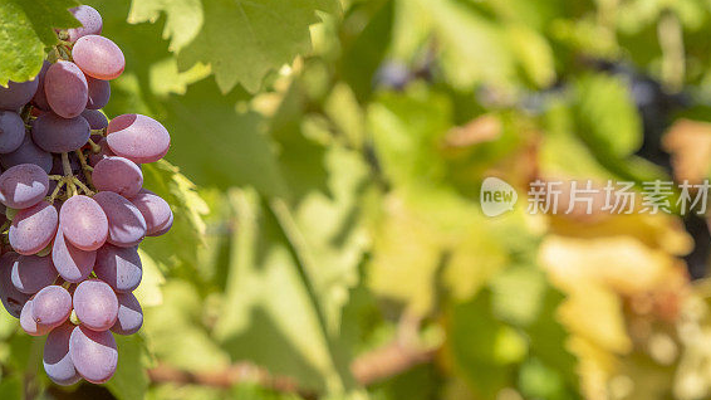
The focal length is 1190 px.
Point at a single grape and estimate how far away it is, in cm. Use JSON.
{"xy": [8, 287], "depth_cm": 46.1}
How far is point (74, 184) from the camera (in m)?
0.455
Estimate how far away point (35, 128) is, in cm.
44.9
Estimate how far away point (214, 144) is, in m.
0.689
